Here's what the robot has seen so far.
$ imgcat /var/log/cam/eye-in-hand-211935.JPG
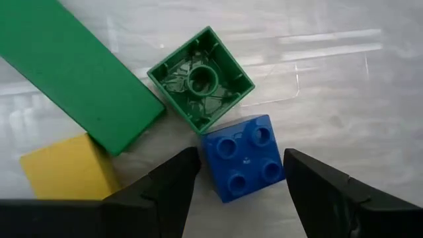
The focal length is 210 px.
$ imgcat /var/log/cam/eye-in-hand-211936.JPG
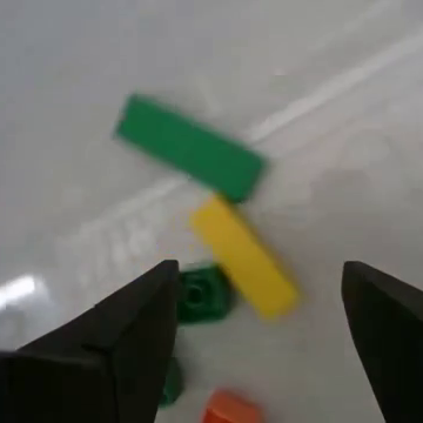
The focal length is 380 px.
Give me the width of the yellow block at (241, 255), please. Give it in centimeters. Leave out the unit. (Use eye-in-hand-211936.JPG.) 2.7
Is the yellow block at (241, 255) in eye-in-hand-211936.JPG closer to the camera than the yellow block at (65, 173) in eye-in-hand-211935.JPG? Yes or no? No
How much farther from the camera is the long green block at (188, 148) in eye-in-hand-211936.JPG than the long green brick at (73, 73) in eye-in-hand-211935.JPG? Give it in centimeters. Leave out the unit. 14.0
